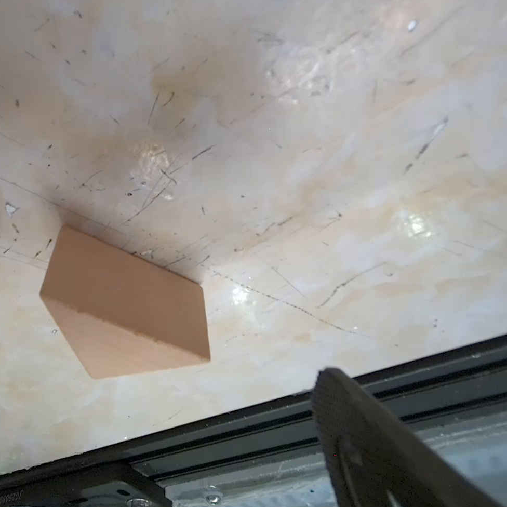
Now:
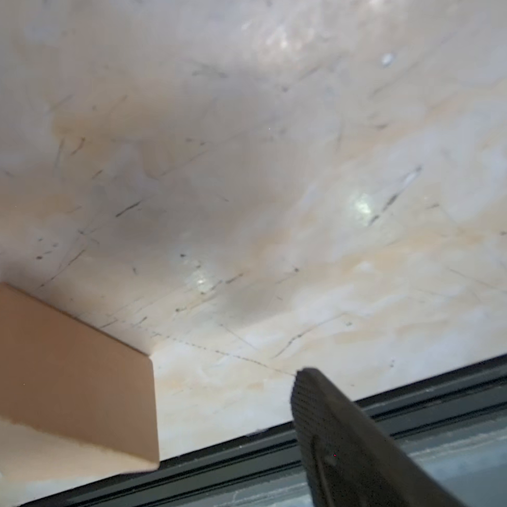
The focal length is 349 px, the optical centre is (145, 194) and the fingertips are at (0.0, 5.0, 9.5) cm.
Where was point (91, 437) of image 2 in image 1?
[145, 330]
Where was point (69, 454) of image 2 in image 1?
[130, 345]
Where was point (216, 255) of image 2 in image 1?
[271, 197]
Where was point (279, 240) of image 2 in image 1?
[324, 185]
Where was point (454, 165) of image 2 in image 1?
[478, 117]
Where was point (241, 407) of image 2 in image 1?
[288, 360]
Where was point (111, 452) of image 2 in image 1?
[162, 343]
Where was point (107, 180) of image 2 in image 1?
[188, 127]
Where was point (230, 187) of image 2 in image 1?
[283, 135]
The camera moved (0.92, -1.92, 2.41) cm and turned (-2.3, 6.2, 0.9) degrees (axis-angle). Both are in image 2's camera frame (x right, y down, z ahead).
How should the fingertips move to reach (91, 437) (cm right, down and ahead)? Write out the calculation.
Match in image 1: (145, 330)
Lens distortion: small
Without the rotation = (145, 330) rotated by (2.3, -6.2, -0.9) degrees = (109, 315)
Shift in y = 315 - 437 = -122 px
Pixels from centre = 315 - 194 = 121 px
Depth = (focal length * move down - pixels from centre * move ahead) / shift = (349 * (-1.92) - 121 * 2.41) / (-122) = (-670.08 - 291.61) / (-122) = -961.69 / (-122) = 7.9 cm
Right of the camera: about -1.2 cm
Down from the camera: about 5.2 cm
Offset = (right, down, depth) - fingertips = (-1.2, 5.2, 7.9) - (0.0, 5.0, 9.5) = (-1.2, 0.2, -1.6) cm
Between the fingers? yes
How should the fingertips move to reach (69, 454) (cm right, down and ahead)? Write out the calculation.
Match in image 1: (130, 345)
Lens distortion: small
Without the rotation = (130, 345) rotated by (2.3, -6.2, -0.9) degrees = (95, 331)
Shift in y = 331 - 454 = -123 px
Pixels from centre = 331 - 194 = 137 px
Depth = (focal length * move down - pixels from centre * move ahead) / shift = (349 * (-1.92) - 137 * 2.41) / (-123) = (-670.08 - 330.17) / (-123) = -1000.25 / (-123) = 8.1 cm
Right of the camera: about -1.8 cm
Down from the camera: about 5.7 cm
Offset = (right, down, depth) - fingertips = (-1.8, 5.7, 8.1) - (0.0, 5.0, 9.5) = (-1.8, 0.7, -1.4) cm
Between the fingers? yes
